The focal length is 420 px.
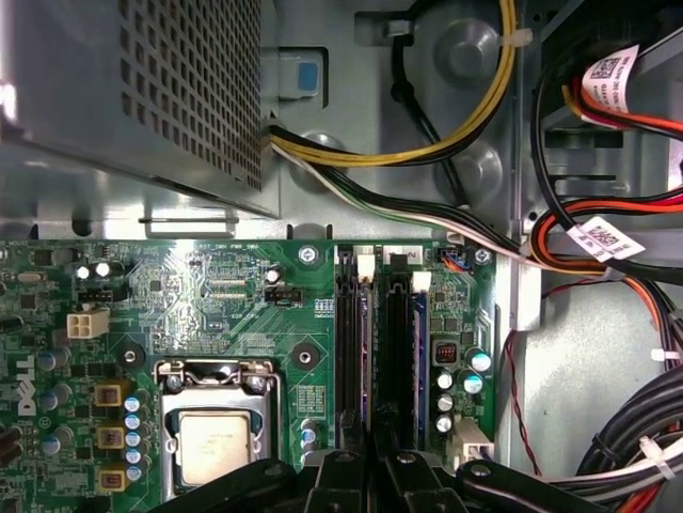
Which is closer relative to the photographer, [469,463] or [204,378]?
[469,463]

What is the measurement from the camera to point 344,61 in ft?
0.602

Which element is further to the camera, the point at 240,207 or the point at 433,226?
the point at 433,226

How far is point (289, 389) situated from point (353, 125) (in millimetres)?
117

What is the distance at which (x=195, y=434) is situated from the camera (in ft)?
0.576

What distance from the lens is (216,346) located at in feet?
0.588

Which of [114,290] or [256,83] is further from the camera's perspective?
[114,290]

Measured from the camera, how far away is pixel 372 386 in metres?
0.162

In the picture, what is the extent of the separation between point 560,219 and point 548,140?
7.4 cm

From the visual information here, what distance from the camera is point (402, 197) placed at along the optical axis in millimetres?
183

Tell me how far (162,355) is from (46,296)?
5.6 cm

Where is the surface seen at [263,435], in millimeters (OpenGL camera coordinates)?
(-32, -72, -176)

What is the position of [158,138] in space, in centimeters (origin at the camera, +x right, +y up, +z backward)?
(-2.8, 1.9, -6.5)

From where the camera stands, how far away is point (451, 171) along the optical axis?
18.2cm

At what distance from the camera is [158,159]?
0.213ft

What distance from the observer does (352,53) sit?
0.601ft

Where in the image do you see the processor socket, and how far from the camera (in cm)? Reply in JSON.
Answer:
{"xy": [216, 444], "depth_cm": 17.6}

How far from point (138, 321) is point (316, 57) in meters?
0.137
